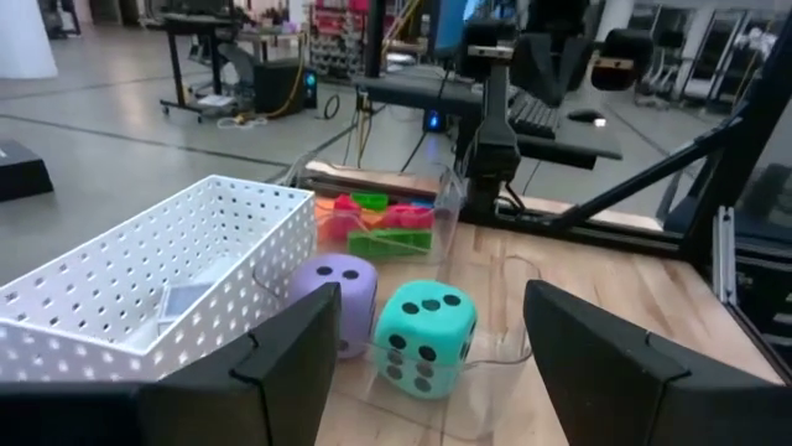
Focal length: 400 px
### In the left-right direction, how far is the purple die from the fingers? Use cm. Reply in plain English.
With respect to the gripper tips, the lateral displacement of the purple die is 7.1 centimeters left.

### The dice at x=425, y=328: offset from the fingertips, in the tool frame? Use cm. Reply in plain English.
Measured from the fingertips in gripper coordinates, the dice at x=425, y=328 lies 1.2 centimeters right, 14.9 centimeters down and 20.4 centimeters forward.

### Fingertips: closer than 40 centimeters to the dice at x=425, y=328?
Yes

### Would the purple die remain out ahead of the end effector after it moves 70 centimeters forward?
No

